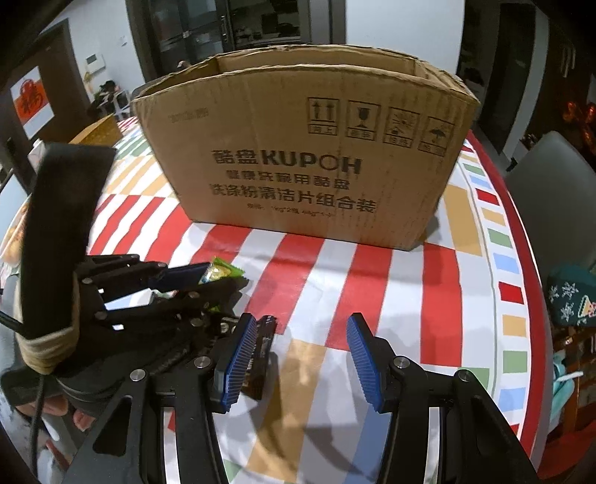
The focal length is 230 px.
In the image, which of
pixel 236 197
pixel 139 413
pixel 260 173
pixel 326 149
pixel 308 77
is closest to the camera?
pixel 139 413

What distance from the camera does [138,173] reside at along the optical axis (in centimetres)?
31.8

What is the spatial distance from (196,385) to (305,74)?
142 mm

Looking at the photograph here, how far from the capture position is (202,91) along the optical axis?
10.2 centimetres

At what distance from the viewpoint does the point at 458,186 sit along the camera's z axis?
250mm

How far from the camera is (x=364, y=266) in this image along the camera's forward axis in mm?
193

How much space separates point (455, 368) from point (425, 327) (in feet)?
0.153

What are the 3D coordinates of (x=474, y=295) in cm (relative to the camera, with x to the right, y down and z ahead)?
(16.2, 3.6, 16.9)

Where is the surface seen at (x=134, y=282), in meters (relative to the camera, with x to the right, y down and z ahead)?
(-0.115, 0.018, 0.128)

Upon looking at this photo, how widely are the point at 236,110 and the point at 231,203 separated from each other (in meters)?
0.092

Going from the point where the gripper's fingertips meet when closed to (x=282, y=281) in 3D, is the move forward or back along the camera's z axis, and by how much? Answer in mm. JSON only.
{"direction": "forward", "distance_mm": 61}

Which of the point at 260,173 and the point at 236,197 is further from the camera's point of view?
the point at 236,197

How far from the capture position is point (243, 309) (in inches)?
7.03

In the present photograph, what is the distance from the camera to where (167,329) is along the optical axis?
108mm

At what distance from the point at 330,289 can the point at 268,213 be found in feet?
0.272

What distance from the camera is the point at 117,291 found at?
11.2 cm

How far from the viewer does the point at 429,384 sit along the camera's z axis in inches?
2.61

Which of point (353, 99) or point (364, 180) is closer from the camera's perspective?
point (353, 99)

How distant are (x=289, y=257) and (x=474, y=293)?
0.179m

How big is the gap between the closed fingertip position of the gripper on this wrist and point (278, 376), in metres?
0.056

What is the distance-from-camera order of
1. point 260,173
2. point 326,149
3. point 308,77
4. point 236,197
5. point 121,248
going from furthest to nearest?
1. point 121,248
2. point 236,197
3. point 260,173
4. point 326,149
5. point 308,77

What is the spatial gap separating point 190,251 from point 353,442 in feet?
0.727

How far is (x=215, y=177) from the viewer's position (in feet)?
0.547

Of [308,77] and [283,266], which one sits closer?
[308,77]

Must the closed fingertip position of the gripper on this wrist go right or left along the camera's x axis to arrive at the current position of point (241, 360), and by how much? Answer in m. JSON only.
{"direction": "left", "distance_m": 0.027}

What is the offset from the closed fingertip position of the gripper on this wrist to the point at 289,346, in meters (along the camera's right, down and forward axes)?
(-0.010, 0.030, 0.032)

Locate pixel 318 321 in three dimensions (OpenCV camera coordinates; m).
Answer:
(0.013, 0.049, 0.171)
